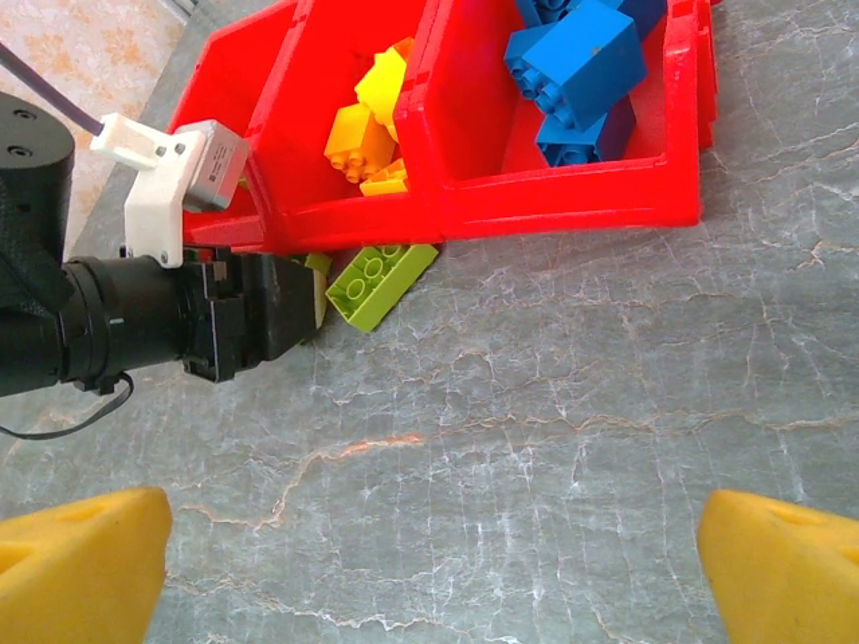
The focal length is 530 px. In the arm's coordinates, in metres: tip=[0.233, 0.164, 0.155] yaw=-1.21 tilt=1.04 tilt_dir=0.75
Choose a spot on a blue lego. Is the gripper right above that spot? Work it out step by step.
Blue lego: pixel (565, 146)
Spot straight below the gripper: (635, 551)
Offset right in the image ≈ 0.007 m (measured in the arm's xy plane; from this camera angle, the point appears left of the landing spot)
Offset up in the image ≈ 0.174 m
Image right, in the arm's axes = (cos(yaw), sin(yaw)) = (cos(-1.21), sin(-1.21)) = (0.353, -0.936)
Image up, in the arm's axes = (-sin(yaw), cos(yaw)) = (0.936, 0.353)
Move = offset right * image right + offset up * image up = 0.007 * (0.353, -0.936) + 0.174 * (0.936, 0.353) = (0.165, 0.055) m
New position = tip + move = (0.233, 0.164) + (0.165, 0.055) = (0.398, 0.219) m
Length of the move = sqrt(0.165^2 + 0.055^2) = 0.174 m
Lined up (within 0.02 m)? 0.174 >= 0.02, so no
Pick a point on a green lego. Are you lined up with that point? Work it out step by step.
Green lego: pixel (368, 289)
Spot straight below the gripper: (635, 551)
Offset right in the image ≈ -0.120 m
Offset up in the image ≈ 0.140 m
Image right, in the arm's axes = (cos(yaw), sin(yaw)) = (cos(-1.21), sin(-1.21)) = (0.353, -0.936)
Image up, in the arm's axes = (-sin(yaw), cos(yaw)) = (0.936, 0.353)
Move = offset right * image right + offset up * image up = -0.120 * (0.353, -0.936) + 0.140 * (0.936, 0.353) = (0.089, 0.162) m
New position = tip + move = (0.233, 0.164) + (0.089, 0.162) = (0.322, 0.326) m
Length of the move = sqrt(0.089^2 + 0.162^2) = 0.185 m
Lined up (within 0.02 m)? 0.185 >= 0.02, so no
